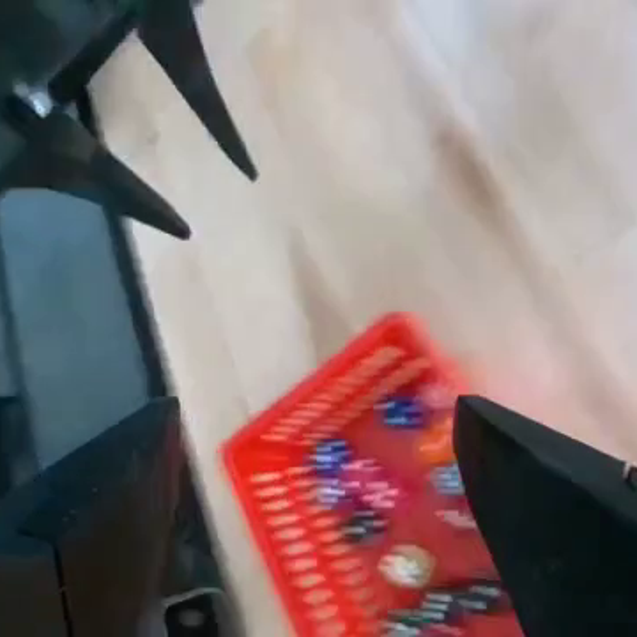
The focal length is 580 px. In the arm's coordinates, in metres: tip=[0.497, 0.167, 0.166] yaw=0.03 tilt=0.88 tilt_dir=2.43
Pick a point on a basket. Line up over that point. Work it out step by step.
Basket: at (340, 598)
Going straight down, the gripper lands at: (574, 423)
Offset right in the image: about -0.094 m
Offset up in the image: about -0.077 m
Image right, in the arm's axes = (cos(yaw), sin(yaw)) = (cos(0.03), sin(0.03)) = (1.000, 0.030)
Image up, in the arm's axes = (-sin(yaw), cos(yaw)) = (-0.030, 1.000)
Move = offset right * image right + offset up * image up = -0.094 * (1.000, 0.030) + (-0.077) * (-0.030, 1.000) = (-0.092, -0.080) m
Goal = tip + move = (0.497, 0.167) + (-0.092, -0.080) = (0.405, 0.087) m
Length of the move = sqrt((-0.092)^2 + (-0.080)^2) = 0.122 m
Lined up before moving (within 0.02 m)? 0.122 >= 0.02, so no
